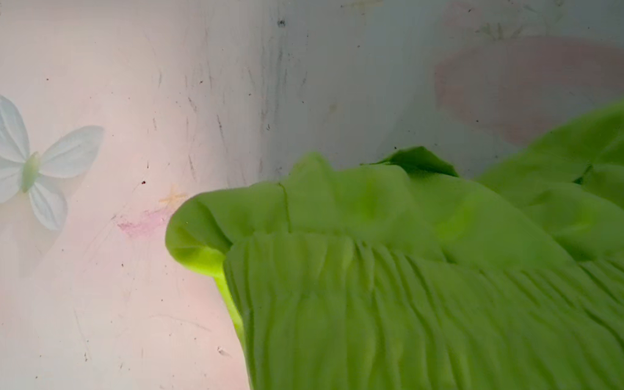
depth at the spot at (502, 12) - 305 millimeters
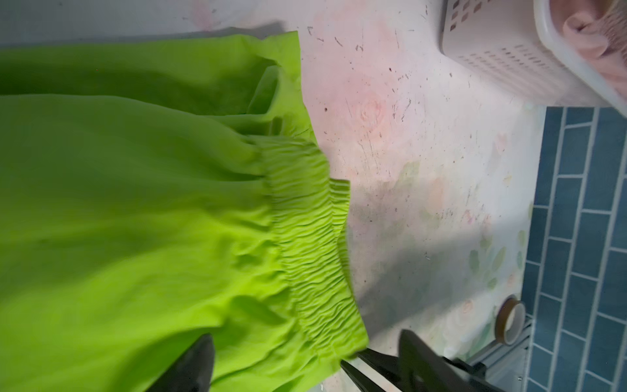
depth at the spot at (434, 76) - 279 millimeters
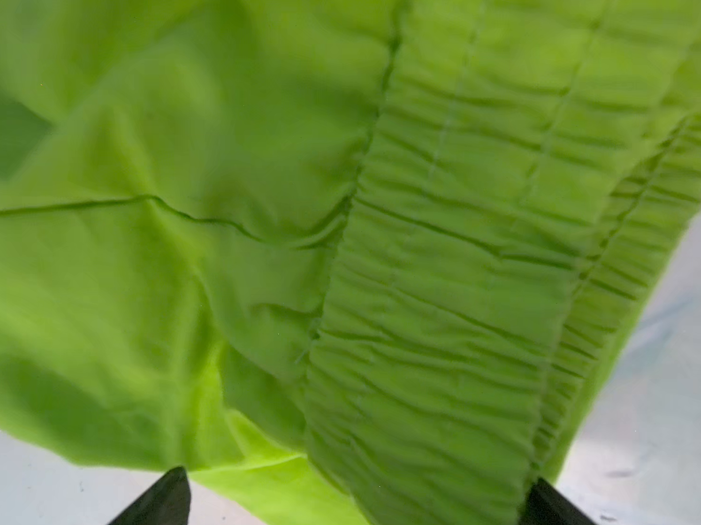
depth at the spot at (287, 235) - 83 millimeters
